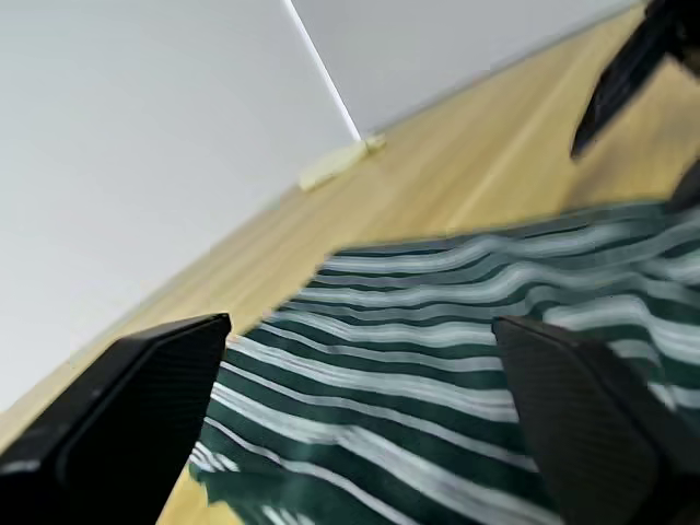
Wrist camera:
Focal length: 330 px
Give the pixel coordinates of a striped shirt.
Answer: <461, 327>
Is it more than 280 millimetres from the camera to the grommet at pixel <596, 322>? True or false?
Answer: I'd need a view that shows the grommet, and this one doesn't.
